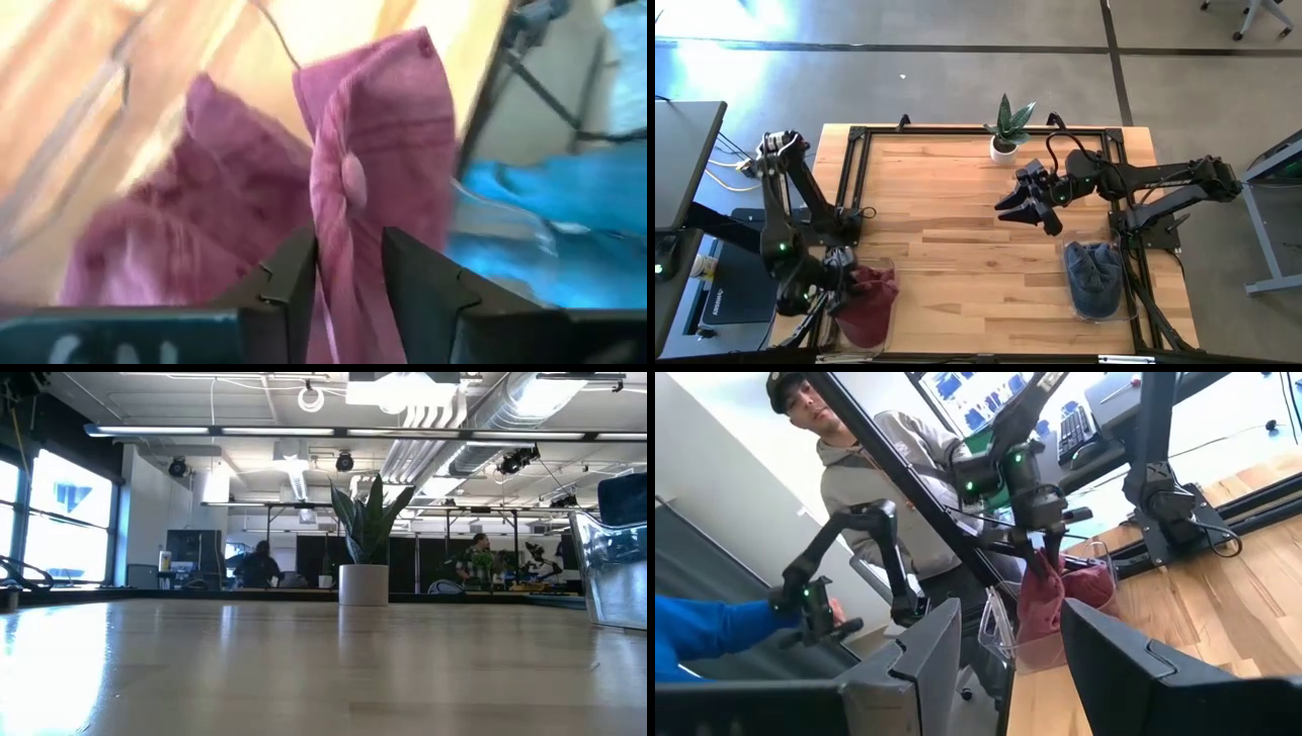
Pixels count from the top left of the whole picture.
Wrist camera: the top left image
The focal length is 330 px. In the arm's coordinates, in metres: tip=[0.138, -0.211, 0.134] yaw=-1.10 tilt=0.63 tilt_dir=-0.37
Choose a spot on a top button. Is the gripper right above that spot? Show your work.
Top button: at (353, 177)
Going straight down, the gripper lands at: (260, 223)
Gap right in the image ≈ -0.005 m (as if seen from straight overhead; perspective puts the point's pixel right of the landing spot)
Gap up in the image ≈ 0.022 m
Image right, in the arm's axes = (cos(yaw), sin(yaw)) = (cos(-1.10), sin(-1.10)) = (0.454, -0.891)
Image up, in the arm's axes = (-sin(yaw), cos(yaw)) = (0.891, 0.454)
Move = gap right × image right + gap up × image up = -0.005 × (0.454, -0.891) + 0.022 × (0.891, 0.454) = (0.017, 0.014) m
Target = tip + move = (0.138, -0.211) + (0.017, 0.014) = (0.155, -0.197) m
Length of the move = √(0.017² + 0.014²) = 0.022 m
Lined up (within 0.02 m)? 0.022 ≥ 0.02, so no
